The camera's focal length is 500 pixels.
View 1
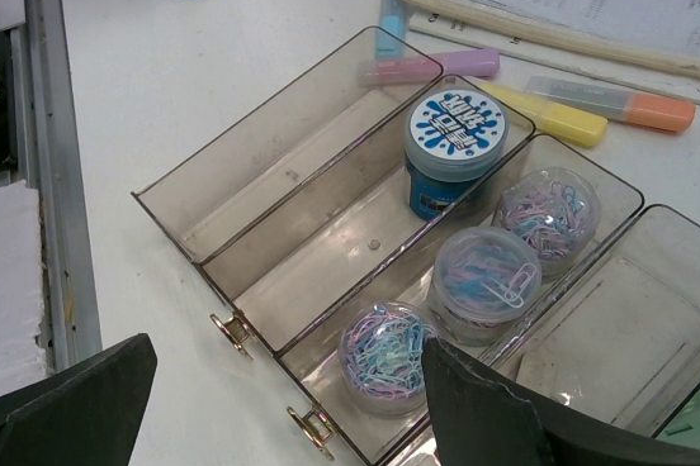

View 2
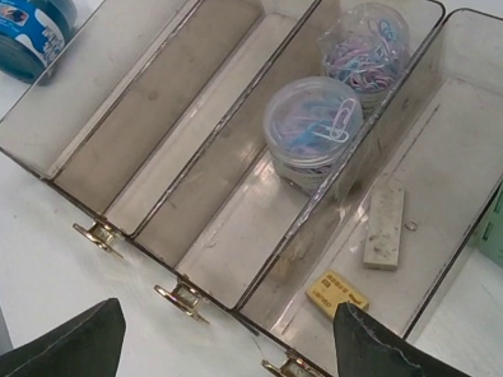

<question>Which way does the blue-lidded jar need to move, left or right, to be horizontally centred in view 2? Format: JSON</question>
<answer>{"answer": "right"}</answer>
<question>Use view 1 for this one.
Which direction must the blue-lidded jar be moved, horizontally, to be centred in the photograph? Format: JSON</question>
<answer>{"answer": "left"}</answer>
